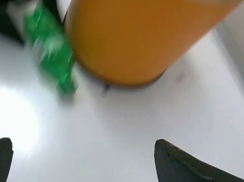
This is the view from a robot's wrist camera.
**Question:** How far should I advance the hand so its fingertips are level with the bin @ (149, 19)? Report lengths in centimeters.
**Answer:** 19.6 centimeters.

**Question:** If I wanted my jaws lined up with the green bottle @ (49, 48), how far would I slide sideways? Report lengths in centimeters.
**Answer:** 6.4 centimeters to the left.

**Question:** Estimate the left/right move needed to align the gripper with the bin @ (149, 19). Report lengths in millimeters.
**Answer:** 74 millimeters to the right.

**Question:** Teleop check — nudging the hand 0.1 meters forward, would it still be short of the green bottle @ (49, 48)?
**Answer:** Yes.

